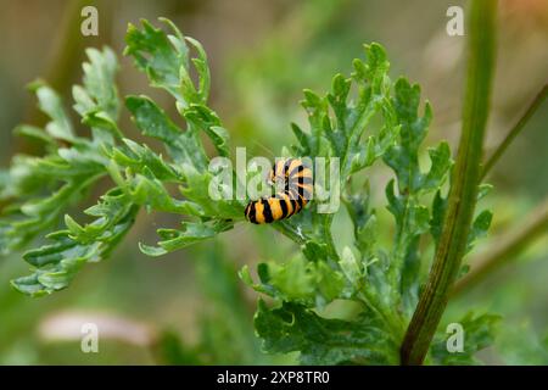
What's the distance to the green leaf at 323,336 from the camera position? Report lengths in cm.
26.5
